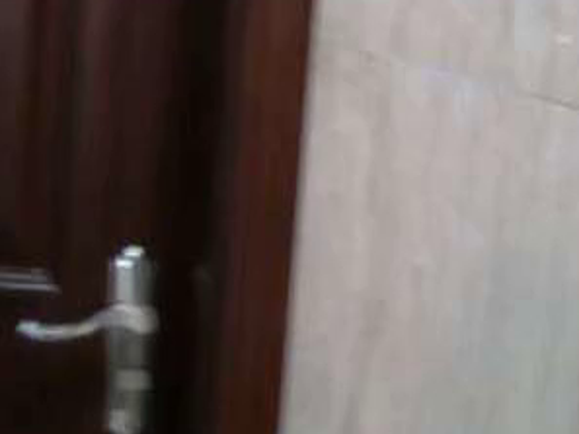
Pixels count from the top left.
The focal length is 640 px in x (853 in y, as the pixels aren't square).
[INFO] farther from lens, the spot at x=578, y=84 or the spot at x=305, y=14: spot at x=578, y=84
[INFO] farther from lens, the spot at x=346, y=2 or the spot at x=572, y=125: spot at x=572, y=125
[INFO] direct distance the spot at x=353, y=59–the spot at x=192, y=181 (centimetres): 17.6
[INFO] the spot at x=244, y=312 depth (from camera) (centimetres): 54.7
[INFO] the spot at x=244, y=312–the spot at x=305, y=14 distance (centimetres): 20.1
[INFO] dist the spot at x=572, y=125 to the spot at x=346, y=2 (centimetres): 30.4
